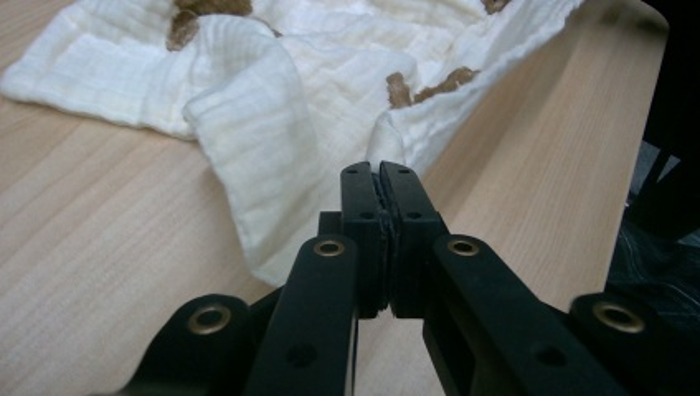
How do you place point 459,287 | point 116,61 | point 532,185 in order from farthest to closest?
point 532,185, point 116,61, point 459,287

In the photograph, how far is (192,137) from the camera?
0.168 metres

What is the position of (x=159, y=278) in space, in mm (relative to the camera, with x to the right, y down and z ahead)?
(-74, 31, 138)

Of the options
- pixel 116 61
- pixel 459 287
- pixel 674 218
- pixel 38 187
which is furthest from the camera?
pixel 674 218

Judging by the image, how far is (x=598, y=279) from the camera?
0.596 feet

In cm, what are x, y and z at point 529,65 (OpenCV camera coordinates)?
(12.8, -9.5, 25.4)

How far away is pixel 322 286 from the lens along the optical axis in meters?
0.065

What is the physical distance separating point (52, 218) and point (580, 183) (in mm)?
263

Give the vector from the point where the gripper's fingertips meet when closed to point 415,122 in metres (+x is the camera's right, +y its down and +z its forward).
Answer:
(0.019, -0.036, 0.048)

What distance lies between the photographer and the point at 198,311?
6.1cm

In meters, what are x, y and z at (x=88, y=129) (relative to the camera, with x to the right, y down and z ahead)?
(-0.118, -0.031, 0.160)

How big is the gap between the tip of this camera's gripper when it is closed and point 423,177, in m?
0.082

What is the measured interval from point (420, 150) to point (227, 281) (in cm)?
9.8

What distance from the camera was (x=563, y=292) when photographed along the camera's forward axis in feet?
0.570

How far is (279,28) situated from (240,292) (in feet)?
0.507

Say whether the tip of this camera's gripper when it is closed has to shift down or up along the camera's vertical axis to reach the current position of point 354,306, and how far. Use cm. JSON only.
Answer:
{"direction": "down", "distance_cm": 1.7}

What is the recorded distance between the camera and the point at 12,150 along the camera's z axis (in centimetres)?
14.9

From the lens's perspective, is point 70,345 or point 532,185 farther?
point 532,185

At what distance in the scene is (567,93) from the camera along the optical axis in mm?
249

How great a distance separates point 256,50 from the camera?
0.165 meters

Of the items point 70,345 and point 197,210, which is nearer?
point 70,345

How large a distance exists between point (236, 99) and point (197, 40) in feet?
0.240

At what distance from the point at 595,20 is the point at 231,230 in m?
0.347

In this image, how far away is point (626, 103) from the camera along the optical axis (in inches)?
10.23

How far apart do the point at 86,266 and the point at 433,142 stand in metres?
0.150

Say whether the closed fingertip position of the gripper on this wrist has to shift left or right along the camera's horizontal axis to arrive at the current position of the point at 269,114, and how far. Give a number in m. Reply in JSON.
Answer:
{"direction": "left", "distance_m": 0.043}

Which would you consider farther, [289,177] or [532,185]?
[532,185]
